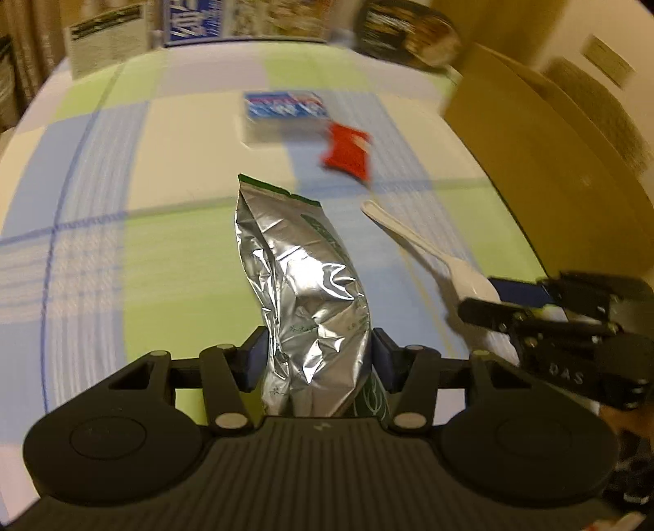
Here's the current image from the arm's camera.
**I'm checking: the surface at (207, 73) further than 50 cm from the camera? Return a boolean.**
False

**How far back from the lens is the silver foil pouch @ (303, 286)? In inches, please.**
5.5 in

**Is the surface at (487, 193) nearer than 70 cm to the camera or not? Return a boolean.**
True

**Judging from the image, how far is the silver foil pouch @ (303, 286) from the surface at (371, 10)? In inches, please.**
19.2 in

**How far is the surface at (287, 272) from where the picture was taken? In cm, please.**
14.1 cm

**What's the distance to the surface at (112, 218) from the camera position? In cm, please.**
19.6 cm

